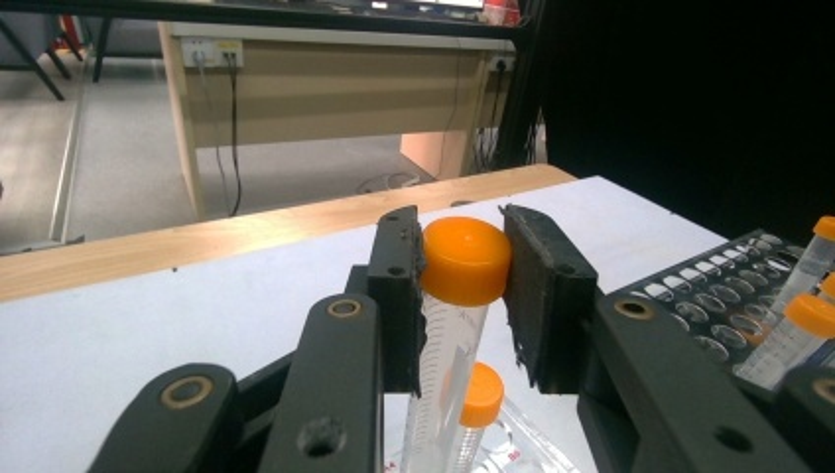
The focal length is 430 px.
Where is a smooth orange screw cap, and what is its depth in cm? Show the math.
Position in the image: (810, 310)
Edge pixels: (805, 330), (820, 300)
Size in the image = √((820 − 805)² + (330 − 300)²) = 34 px
Real size ≈ 1.7 cm
Distance = focal length × real size / size in the image = 430 × 1.7 / 34 = 21.5 cm
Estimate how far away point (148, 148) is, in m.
2.176
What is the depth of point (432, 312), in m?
0.101
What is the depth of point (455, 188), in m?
0.609
